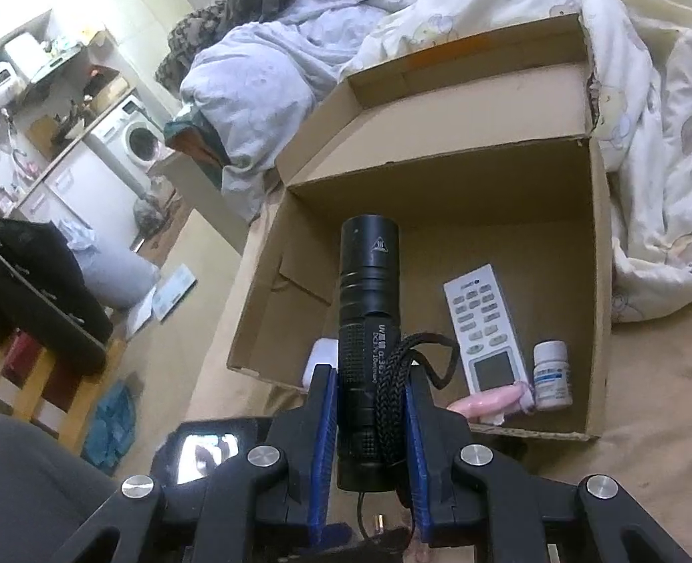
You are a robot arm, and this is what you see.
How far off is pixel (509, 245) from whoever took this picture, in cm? Somewhere near 34cm.
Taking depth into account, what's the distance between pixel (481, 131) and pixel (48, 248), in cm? It's about 154cm.
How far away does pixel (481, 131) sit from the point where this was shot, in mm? Roughly 285mm from the viewpoint.
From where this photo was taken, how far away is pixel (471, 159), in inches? Roughly 11in.
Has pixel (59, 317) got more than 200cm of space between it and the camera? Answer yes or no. no
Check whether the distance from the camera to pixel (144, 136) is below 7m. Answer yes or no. yes
